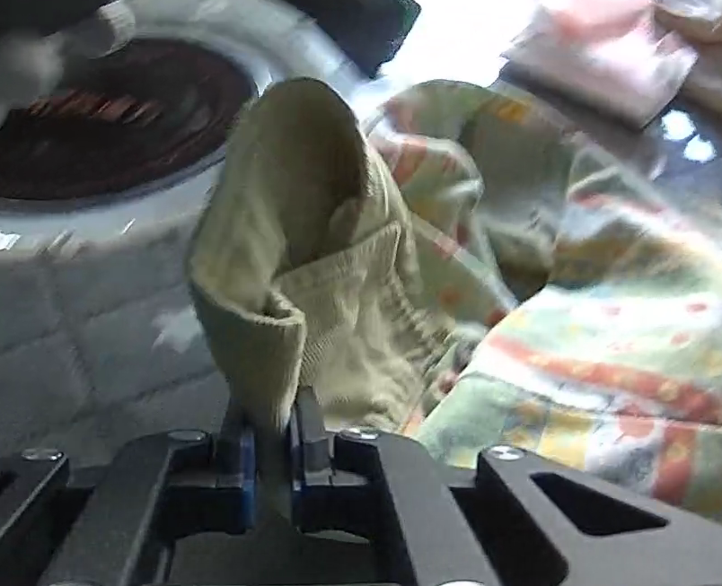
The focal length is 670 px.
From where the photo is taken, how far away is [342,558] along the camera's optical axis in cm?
20.7

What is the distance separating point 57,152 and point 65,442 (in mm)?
216

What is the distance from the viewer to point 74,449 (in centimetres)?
22.7

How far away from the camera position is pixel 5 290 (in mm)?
282

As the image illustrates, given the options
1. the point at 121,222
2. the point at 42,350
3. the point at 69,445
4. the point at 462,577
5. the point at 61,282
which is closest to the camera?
the point at 462,577

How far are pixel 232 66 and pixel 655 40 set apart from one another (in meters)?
0.296

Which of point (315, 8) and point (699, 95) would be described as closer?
point (315, 8)

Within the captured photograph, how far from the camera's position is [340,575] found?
0.665ft

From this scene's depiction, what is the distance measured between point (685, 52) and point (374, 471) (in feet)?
1.366

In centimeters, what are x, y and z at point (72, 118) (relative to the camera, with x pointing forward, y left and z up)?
(40.0, 18.9, 11.4)

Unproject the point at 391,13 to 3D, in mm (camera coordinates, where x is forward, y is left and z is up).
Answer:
(170, -10, 75)

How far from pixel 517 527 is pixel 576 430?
136 mm

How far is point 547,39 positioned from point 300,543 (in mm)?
374

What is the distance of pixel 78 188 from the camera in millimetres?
344

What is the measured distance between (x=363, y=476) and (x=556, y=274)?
0.677 feet

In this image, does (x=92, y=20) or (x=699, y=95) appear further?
(x=699, y=95)

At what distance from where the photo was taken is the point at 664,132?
1.372 feet

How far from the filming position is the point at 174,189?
346 mm

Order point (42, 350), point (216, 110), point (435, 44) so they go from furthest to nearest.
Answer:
point (435, 44), point (216, 110), point (42, 350)

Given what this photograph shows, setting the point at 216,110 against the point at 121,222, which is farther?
the point at 216,110

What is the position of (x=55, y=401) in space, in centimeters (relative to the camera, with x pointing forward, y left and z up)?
(24.1, 11.9, -4.5)

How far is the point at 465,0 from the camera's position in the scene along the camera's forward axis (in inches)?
22.58

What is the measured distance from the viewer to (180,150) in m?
0.374
